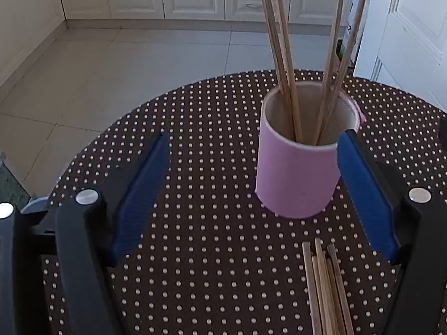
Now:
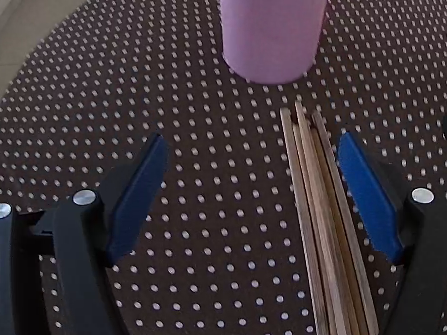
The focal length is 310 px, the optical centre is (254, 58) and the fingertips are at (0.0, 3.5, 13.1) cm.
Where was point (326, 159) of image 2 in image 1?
[336, 282]
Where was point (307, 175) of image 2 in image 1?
[321, 294]
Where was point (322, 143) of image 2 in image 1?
[334, 269]
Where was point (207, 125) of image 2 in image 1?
[243, 252]
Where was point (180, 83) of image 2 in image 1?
[220, 214]
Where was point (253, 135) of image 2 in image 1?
[279, 262]
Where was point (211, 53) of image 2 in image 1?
[245, 188]
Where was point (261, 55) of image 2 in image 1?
[290, 202]
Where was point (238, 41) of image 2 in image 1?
[271, 188]
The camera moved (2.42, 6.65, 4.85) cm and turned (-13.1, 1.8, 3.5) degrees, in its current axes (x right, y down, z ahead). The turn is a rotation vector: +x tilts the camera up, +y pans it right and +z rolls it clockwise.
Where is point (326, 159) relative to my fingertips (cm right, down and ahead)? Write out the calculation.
Match in image 1: (336, 282)
Lens distortion: too large to triangulate
Depth by eye ≈ 19.3 cm
Right of the camera ≈ 4.8 cm
Down from the camera ≈ 6.7 cm
Offset = (right, down, depth) − fingertips = (4.8, 6.7, 19.3) − (0.0, 3.5, 13.1) = (4.8, 3.2, 6.2) cm
Between the fingers? no
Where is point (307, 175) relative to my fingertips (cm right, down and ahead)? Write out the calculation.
Match in image 1: (321, 294)
Lens distortion: too large to triangulate
Depth by eye ≈ 18.5 cm
Right of the camera ≈ 3.4 cm
Down from the camera ≈ 7.4 cm
Offset = (right, down, depth) − fingertips = (3.4, 7.4, 18.5) − (0.0, 3.5, 13.1) = (3.4, 3.9, 5.4) cm
Between the fingers? no
